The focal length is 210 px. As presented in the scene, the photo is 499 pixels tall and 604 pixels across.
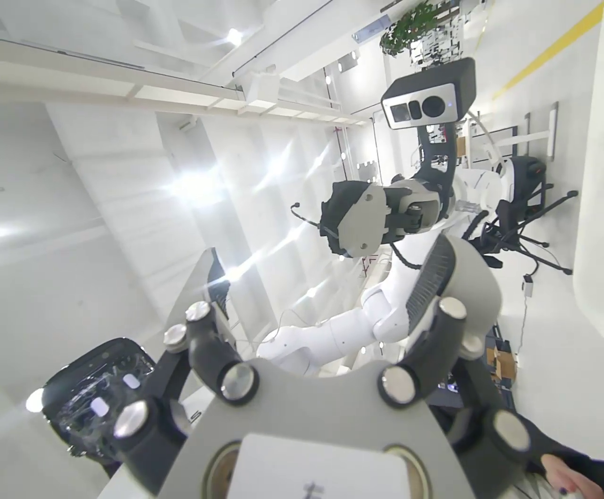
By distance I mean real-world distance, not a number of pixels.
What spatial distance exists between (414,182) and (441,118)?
60 mm

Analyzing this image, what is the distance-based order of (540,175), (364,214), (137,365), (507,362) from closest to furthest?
1. (364,214)
2. (137,365)
3. (540,175)
4. (507,362)

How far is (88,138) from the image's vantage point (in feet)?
10.219

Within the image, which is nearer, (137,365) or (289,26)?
(137,365)

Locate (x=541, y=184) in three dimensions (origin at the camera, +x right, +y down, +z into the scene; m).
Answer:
(2.171, -0.473, 2.060)

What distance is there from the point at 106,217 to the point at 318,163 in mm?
4861

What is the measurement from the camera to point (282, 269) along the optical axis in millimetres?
5412

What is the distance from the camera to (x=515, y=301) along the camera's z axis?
310.1cm

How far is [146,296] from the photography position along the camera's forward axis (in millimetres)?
3703

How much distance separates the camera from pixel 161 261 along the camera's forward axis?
371.8 cm

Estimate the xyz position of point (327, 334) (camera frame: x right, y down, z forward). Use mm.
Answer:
(18, 238, 493)

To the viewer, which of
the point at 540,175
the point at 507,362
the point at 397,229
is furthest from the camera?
the point at 507,362

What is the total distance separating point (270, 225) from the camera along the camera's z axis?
519.0 centimetres

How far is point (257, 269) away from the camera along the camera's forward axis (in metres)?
4.924

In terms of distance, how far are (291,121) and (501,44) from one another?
4.386m

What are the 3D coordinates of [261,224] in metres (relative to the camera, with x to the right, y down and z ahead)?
(-1.408, -0.216, 5.024)

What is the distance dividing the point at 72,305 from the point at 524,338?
652.1 centimetres

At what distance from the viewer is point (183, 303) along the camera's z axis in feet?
0.276

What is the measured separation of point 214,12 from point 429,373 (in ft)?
19.042

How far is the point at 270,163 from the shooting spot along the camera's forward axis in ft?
17.066

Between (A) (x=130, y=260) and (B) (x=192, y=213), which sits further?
(B) (x=192, y=213)

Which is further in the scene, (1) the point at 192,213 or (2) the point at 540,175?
(1) the point at 192,213

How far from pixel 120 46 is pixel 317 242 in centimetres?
512.0
